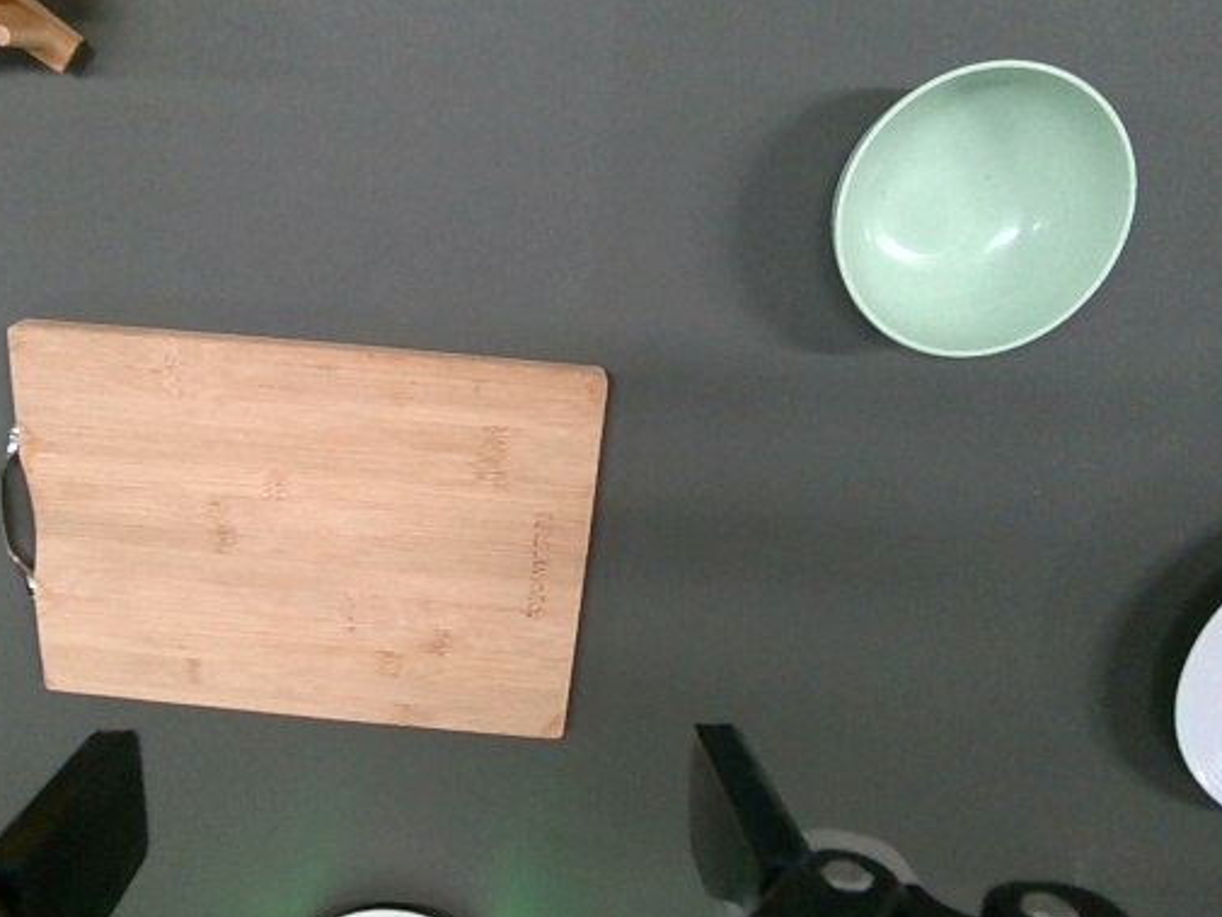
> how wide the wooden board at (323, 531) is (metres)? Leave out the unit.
0.324
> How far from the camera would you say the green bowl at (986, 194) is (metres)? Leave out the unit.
0.464
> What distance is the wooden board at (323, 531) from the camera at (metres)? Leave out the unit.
0.543
